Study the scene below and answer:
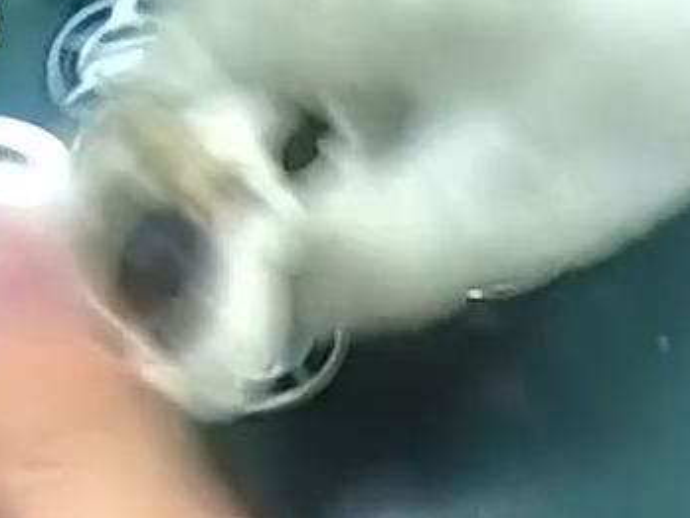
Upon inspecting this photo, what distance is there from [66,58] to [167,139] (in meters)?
0.16

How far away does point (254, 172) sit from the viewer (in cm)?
20.6

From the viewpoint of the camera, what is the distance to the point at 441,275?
0.22m

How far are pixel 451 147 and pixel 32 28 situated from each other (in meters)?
0.17

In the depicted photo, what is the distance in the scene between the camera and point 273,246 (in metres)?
0.20

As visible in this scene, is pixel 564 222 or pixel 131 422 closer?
pixel 131 422

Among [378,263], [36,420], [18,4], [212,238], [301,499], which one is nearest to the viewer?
[36,420]

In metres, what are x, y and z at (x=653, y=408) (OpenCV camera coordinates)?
(0.074, 0.036, 0.318)

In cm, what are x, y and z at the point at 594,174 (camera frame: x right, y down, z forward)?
(4.1, -1.4, 22.1)

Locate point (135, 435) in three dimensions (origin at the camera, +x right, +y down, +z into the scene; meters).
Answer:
(-0.023, 0.020, 0.157)

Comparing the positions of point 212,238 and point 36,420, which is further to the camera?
point 212,238

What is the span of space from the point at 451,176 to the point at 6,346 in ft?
0.28

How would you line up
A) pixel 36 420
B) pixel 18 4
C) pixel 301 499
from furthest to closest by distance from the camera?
1. pixel 18 4
2. pixel 301 499
3. pixel 36 420

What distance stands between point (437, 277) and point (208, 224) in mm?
44

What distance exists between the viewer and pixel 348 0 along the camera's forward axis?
0.663 feet

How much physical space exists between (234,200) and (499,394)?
13.3cm

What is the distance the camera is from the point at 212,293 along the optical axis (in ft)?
0.64

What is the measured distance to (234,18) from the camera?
20.1 cm

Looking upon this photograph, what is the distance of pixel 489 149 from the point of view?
215mm

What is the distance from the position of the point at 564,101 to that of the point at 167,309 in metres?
0.07

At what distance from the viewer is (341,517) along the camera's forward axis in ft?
1.04

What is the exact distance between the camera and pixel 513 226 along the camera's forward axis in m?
0.22
